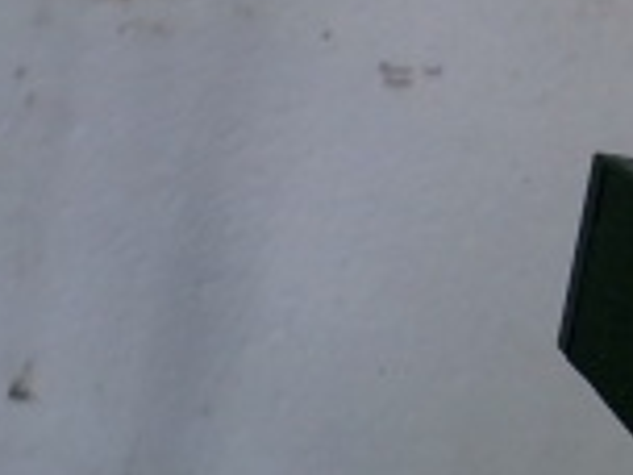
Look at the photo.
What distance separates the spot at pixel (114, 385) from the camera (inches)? 10.5
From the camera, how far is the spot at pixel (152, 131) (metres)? 0.248
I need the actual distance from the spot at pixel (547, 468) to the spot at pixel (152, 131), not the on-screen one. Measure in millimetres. 148
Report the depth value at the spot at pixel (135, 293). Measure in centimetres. 26.0
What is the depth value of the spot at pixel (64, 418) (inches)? 10.6
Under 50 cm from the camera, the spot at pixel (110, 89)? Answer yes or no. yes
